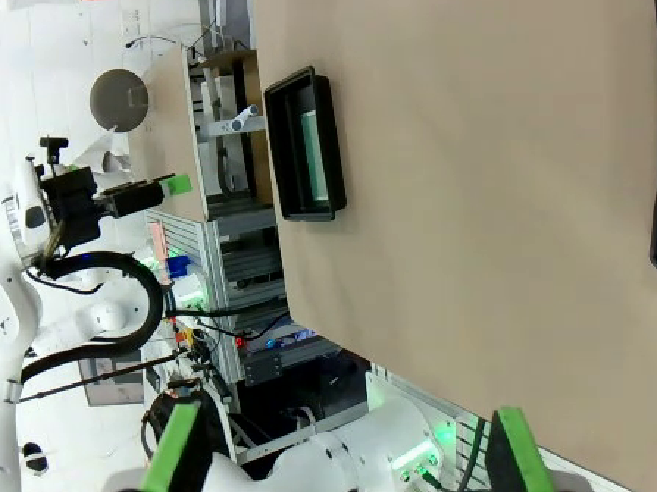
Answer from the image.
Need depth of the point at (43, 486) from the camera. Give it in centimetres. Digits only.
265.9
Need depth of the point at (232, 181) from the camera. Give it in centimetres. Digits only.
223.8
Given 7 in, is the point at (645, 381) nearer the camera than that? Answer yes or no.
no
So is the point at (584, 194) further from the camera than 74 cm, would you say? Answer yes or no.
no
